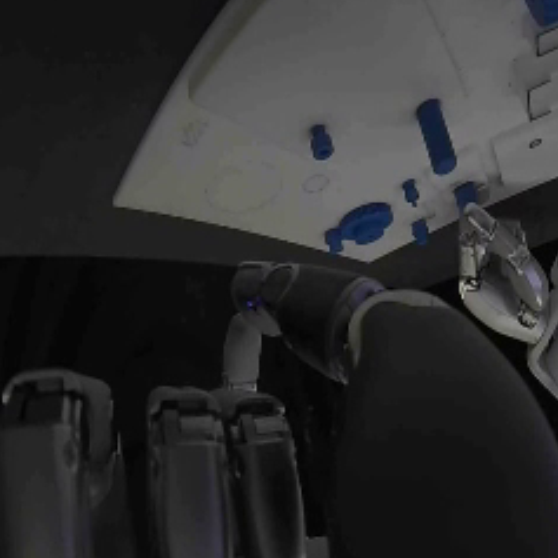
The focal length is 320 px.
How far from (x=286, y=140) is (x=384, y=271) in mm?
454

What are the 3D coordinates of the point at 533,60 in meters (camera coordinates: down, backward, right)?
(-0.126, -0.152, 0.159)

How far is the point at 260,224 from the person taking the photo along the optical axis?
32.2cm

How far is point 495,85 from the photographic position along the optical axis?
7.24 inches

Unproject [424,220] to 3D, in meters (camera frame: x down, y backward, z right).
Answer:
(-0.067, -0.385, 0.187)

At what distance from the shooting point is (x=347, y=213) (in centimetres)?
33.9

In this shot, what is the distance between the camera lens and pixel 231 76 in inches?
5.82

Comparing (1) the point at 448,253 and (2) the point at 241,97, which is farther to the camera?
(1) the point at 448,253

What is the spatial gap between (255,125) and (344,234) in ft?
0.642

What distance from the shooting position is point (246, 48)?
13.5cm

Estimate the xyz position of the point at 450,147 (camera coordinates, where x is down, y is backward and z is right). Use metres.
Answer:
(-0.069, -0.174, 0.103)

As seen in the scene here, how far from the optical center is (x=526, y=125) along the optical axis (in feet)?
0.718

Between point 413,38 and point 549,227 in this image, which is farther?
point 549,227

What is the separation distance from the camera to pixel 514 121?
0.217 meters

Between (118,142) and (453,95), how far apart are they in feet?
0.704

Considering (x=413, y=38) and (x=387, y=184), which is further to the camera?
(x=387, y=184)

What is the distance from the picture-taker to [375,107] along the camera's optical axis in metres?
0.184

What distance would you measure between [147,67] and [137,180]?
78 millimetres

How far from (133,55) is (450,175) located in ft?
0.910

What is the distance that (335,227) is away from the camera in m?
0.362

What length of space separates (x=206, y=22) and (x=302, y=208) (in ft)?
0.612

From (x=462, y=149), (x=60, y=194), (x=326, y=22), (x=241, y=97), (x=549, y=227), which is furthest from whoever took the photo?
(x=549, y=227)

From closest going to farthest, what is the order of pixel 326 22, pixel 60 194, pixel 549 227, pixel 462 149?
pixel 326 22 → pixel 60 194 → pixel 462 149 → pixel 549 227
